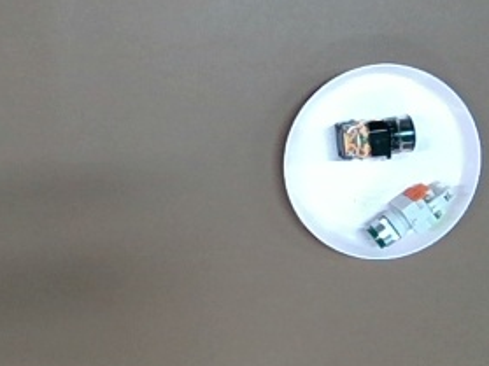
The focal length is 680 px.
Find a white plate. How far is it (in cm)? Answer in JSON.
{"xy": [337, 197], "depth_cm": 64.8}
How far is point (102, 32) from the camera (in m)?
0.634
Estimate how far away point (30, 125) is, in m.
0.646
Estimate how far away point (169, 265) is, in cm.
66.3
